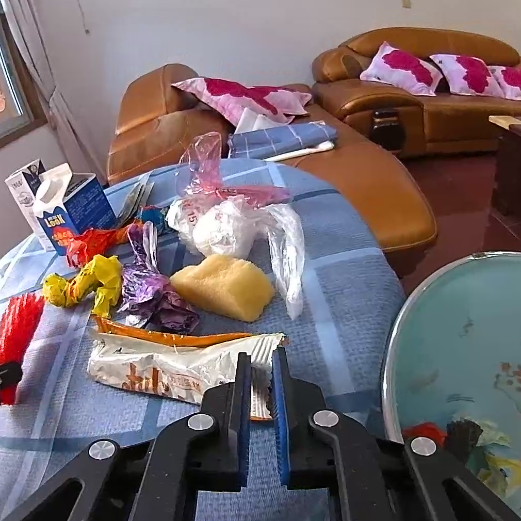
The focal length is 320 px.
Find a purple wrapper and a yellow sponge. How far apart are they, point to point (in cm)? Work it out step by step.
Purple wrapper: at (152, 293), depth ≈ 19.0 cm
Yellow sponge: at (224, 287), depth ≈ 19.1 cm
Difference across the image ≈ 4.5 cm
Depth difference = 19.1 − 19.0 = 0.1 cm
Total distance = √(difference across the image² + depth difference²) = √(4.5² + 0.1²) = 4.5 cm
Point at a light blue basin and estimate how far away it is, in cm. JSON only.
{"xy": [518, 303], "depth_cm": 20.8}
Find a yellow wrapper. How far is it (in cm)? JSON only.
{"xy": [85, 284], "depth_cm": 25.1}
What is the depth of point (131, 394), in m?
0.181
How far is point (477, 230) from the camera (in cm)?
110.9
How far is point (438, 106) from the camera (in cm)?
138.0
